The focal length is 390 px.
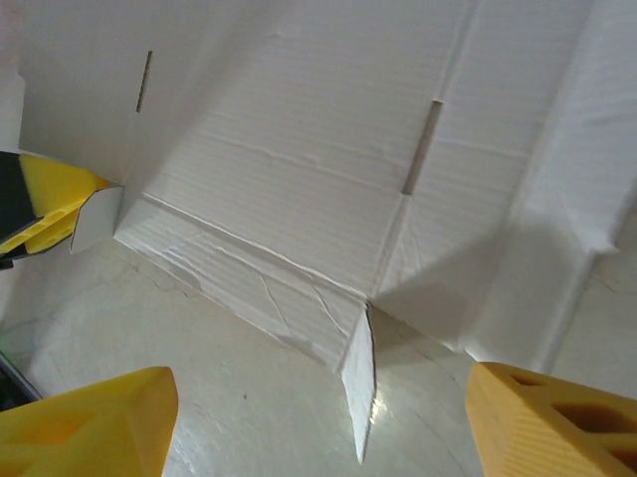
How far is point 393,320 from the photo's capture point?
0.569 feet

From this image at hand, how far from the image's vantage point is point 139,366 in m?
0.263

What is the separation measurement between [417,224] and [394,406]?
82 millimetres

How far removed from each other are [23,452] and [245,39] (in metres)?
0.213

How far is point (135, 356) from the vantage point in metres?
0.265

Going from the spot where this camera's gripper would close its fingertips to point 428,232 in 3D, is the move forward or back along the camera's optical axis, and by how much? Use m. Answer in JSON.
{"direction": "forward", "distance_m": 0.073}

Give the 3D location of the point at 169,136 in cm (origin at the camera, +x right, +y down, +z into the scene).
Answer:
(-9.2, -6.6, 24.8)

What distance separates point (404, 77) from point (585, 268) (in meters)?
0.105

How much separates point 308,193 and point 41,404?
0.143 m

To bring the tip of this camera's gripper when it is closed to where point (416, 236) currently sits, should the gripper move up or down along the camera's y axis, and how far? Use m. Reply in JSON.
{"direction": "up", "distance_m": 0.037}

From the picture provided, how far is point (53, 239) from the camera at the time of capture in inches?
9.90

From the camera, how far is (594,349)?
0.447 feet

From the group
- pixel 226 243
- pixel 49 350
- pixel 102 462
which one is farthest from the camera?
pixel 49 350

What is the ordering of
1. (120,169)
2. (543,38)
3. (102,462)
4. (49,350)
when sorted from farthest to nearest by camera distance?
(49,350)
(120,169)
(543,38)
(102,462)

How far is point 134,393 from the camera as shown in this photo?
7.7cm

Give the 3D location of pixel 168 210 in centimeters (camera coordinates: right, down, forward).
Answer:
(-9.2, -1.9, 24.8)

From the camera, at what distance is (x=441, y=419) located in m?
0.163

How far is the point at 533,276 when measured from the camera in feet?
0.478

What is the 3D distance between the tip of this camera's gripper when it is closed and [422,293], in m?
0.088

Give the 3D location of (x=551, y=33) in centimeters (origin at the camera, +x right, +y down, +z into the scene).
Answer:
(8.7, -7.6, 14.2)

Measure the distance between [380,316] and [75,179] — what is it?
18.6 centimetres

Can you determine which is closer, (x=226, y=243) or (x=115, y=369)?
(x=226, y=243)

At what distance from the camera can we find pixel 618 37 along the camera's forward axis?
0.132m

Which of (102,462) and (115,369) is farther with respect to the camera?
(115,369)

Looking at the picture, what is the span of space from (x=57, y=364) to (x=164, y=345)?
13.7 cm

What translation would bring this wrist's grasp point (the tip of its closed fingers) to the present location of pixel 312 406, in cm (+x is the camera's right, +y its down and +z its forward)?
(-0.2, 4.9, 10.2)

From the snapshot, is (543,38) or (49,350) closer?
(543,38)
